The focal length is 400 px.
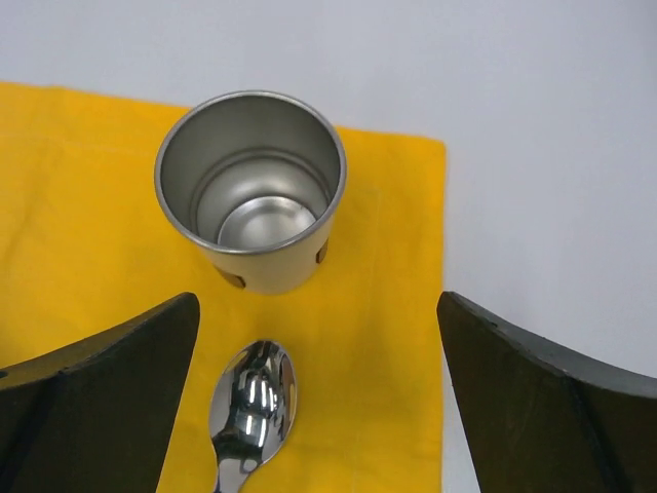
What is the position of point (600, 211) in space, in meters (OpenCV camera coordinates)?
(0.179, -0.026, 0.263)

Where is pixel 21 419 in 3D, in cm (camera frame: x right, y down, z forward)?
(-4.8, 2.7, 6.2)

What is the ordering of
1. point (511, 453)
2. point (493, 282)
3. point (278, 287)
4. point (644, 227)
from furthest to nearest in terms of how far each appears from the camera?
point (644, 227)
point (493, 282)
point (278, 287)
point (511, 453)

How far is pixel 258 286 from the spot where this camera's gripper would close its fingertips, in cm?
6.6

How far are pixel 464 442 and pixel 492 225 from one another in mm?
128

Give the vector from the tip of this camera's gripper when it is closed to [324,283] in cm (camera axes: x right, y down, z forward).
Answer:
(0.2, -0.1, 8.2)

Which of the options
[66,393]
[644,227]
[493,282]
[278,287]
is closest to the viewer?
[66,393]

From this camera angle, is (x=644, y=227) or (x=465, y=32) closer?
(x=644, y=227)

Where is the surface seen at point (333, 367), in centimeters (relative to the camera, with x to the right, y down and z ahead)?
(0.2, 6.2, 21.3)

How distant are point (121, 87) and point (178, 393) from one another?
24.2cm

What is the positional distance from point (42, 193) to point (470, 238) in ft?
0.871

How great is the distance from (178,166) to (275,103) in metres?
0.052

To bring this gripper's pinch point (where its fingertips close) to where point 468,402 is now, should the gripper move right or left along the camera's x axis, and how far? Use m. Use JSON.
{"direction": "right", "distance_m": 0.047}

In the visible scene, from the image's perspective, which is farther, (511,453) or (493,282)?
(493,282)

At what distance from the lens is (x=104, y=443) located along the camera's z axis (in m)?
0.086

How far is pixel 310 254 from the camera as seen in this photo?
0.184 m

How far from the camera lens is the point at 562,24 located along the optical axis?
1.082 ft

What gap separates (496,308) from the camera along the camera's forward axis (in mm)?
232

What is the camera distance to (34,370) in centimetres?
8.1

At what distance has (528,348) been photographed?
0.317 feet

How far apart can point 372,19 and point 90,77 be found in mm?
217

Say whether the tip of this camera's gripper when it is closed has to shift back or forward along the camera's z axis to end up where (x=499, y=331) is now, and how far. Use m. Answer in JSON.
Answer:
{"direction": "back", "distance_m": 0.040}

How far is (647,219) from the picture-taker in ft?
0.863

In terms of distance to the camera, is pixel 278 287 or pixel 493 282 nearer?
pixel 278 287

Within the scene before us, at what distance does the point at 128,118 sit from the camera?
270mm

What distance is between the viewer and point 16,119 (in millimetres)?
265

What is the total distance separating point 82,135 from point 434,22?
27.7cm
